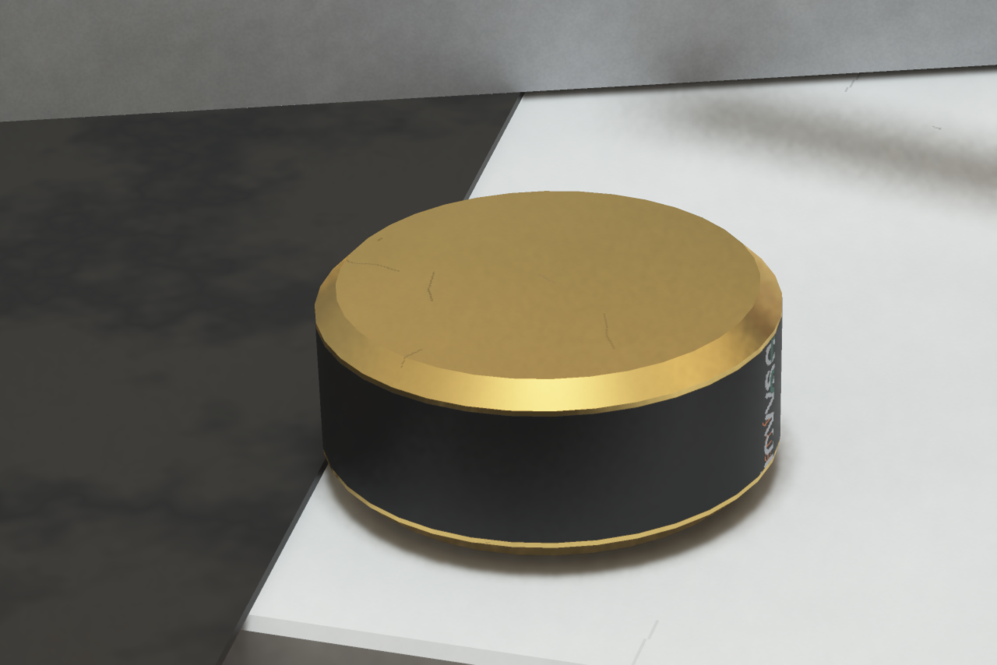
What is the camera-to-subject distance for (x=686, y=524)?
0.526 m

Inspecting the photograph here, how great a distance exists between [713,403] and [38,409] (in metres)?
0.139

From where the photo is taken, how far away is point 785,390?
581 millimetres

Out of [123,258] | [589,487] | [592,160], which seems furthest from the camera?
[592,160]

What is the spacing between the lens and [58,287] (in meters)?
0.625

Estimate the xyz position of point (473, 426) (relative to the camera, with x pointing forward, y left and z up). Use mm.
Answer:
(511, 4, -16)

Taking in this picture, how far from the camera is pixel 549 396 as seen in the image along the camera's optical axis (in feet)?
1.666

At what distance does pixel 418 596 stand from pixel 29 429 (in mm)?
96

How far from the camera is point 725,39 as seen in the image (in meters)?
0.710

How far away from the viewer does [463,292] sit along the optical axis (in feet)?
1.769

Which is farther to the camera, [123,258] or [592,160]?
[592,160]

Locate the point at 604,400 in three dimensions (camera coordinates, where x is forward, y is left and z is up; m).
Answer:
(0.508, -0.018, -0.012)

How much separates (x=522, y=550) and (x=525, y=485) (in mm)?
15

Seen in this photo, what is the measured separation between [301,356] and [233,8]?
0.432 ft

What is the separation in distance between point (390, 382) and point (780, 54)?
0.745ft

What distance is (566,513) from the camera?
20.33 inches

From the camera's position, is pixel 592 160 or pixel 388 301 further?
pixel 592 160

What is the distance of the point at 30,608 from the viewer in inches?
20.24

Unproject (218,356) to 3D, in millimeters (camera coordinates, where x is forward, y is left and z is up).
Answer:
(596, 56, -5)

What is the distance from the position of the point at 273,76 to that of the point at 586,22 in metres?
0.075

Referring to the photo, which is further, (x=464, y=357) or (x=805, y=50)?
(x=805, y=50)

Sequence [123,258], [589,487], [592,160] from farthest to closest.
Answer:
[592,160] → [123,258] → [589,487]

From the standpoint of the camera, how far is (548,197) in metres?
0.575
